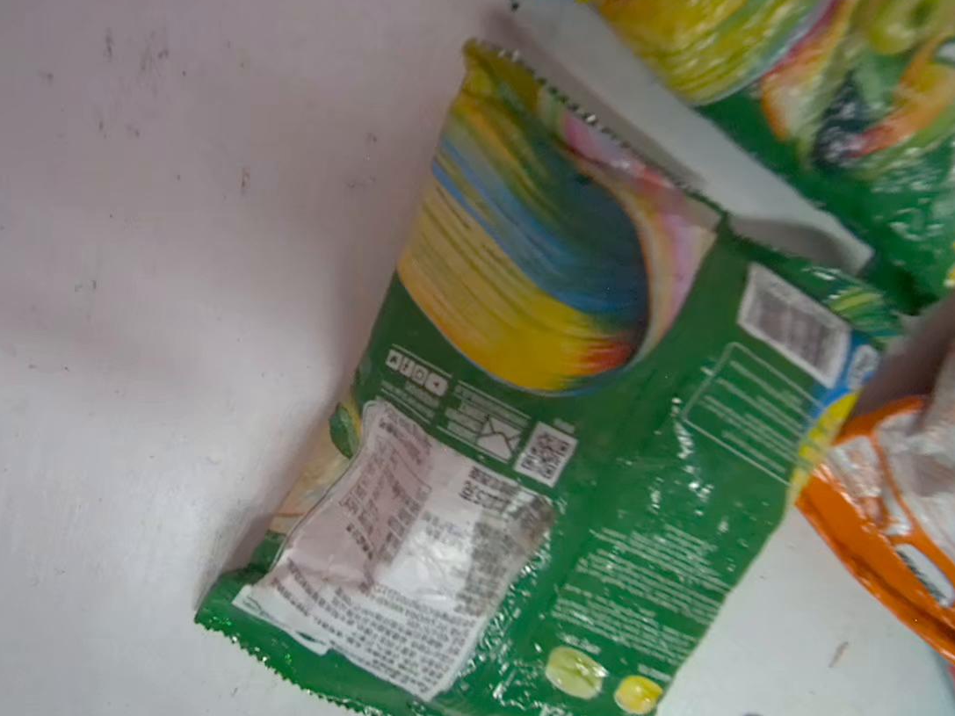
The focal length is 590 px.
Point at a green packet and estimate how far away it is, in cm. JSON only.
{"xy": [609, 374], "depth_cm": 13.4}
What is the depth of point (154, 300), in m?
0.15
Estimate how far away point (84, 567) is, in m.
0.17
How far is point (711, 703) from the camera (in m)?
0.20
